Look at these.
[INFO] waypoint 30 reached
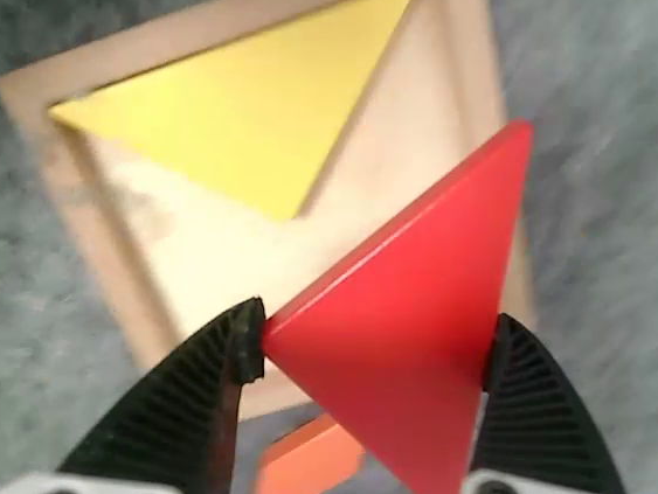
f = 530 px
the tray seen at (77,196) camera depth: 5.7 inches
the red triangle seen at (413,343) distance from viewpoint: 4.5 inches
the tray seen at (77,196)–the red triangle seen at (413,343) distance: 3.9 inches
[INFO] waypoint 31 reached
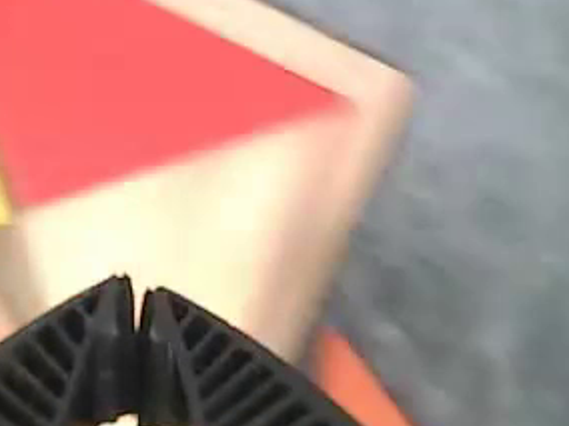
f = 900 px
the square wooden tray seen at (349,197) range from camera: 7.3 inches
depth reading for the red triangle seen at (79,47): 7.0 inches
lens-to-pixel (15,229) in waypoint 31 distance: 7.2 inches
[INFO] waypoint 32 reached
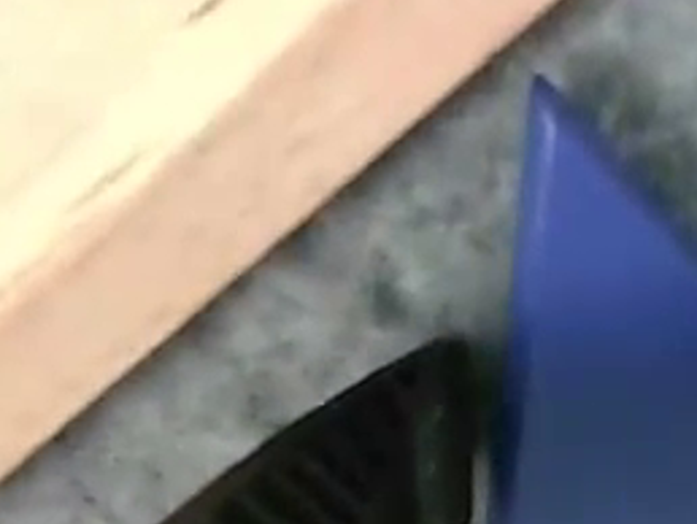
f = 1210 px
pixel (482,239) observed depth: 4.4 inches
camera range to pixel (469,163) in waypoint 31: 7.8 inches
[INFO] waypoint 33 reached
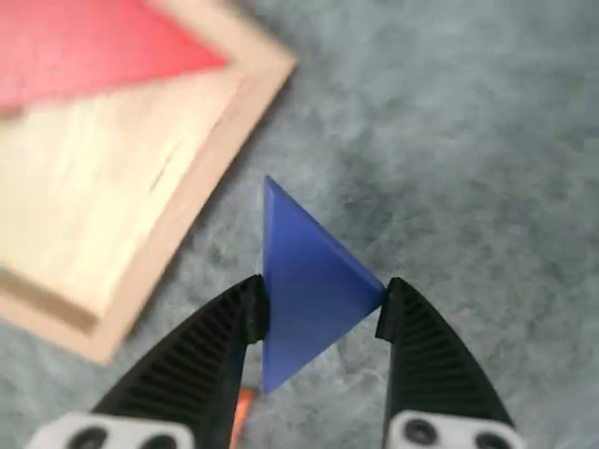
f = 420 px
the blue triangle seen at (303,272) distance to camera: 4.7 inches
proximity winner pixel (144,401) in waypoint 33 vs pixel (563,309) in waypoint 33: pixel (144,401) in waypoint 33
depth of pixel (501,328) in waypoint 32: 4.5 inches
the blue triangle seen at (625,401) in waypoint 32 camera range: 4.2 inches
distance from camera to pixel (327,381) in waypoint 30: 4.6 inches
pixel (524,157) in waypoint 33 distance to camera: 5.5 inches
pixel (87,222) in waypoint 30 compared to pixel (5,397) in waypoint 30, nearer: pixel (87,222) in waypoint 30
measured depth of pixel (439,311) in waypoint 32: 4.5 inches
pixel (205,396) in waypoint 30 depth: 3.7 inches
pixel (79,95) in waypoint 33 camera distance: 4.9 inches
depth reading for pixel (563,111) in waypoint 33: 5.3 inches
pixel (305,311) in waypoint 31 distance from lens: 7.2 inches
